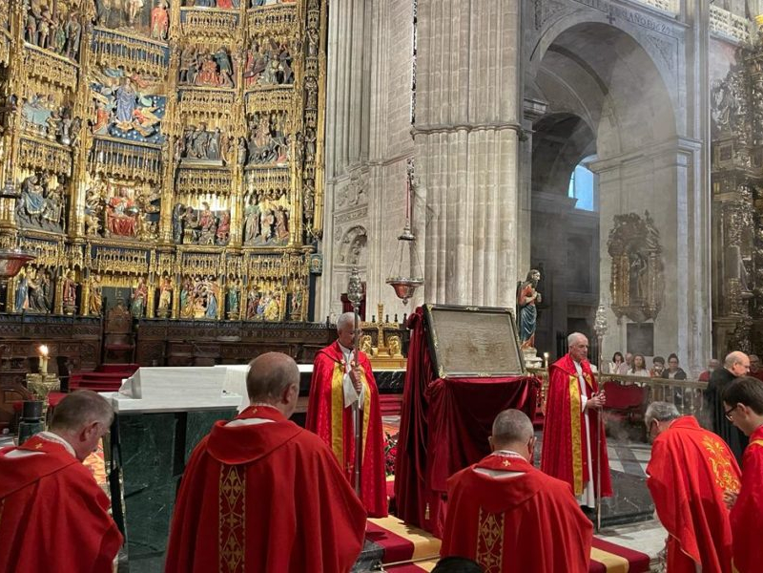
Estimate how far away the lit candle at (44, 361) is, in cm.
612.1
